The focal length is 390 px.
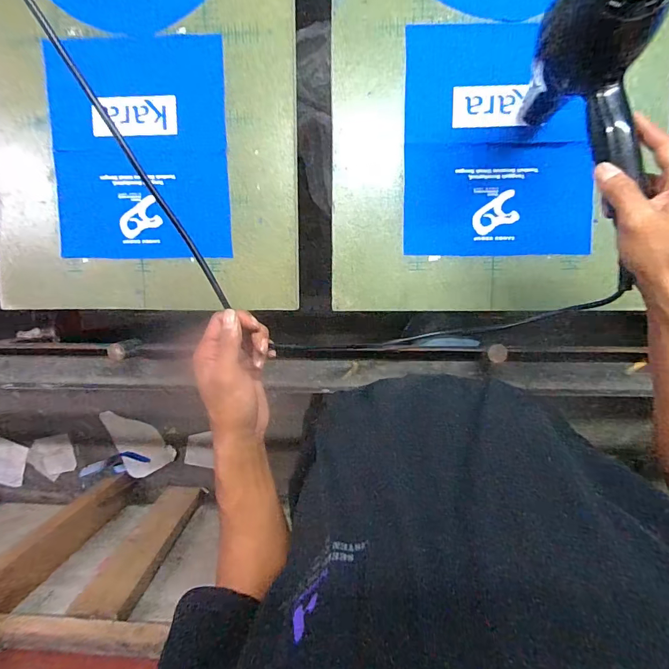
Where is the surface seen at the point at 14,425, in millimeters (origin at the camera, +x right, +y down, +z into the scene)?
(-1170, 332, 1434)

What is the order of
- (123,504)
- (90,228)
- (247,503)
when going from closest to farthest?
(247,503)
(90,228)
(123,504)

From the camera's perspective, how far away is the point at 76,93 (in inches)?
22.14

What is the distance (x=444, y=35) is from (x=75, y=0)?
0.506 meters

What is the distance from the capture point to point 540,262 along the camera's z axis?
54.6 centimetres

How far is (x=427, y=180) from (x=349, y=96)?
0.156 meters

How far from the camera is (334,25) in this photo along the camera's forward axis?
1.710 feet

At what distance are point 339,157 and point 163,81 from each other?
272 mm

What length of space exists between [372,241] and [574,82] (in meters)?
0.274

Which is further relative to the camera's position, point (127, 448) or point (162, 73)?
point (127, 448)

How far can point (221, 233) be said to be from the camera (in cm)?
56.1

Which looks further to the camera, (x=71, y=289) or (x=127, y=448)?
(x=127, y=448)

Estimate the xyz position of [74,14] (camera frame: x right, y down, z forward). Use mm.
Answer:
(-358, -442, 541)

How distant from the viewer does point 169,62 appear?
0.550 metres

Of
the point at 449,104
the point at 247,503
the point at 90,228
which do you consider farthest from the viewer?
the point at 90,228

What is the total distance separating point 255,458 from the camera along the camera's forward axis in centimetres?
38.1

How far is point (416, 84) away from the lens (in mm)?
527

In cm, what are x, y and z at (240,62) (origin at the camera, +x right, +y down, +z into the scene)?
(-12.8, -37.2, 53.8)

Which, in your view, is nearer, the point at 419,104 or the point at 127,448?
the point at 419,104

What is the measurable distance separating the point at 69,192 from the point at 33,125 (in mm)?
105

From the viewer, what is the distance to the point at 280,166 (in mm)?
553

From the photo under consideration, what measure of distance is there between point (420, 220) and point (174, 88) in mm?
394

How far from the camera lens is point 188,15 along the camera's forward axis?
1.774 feet
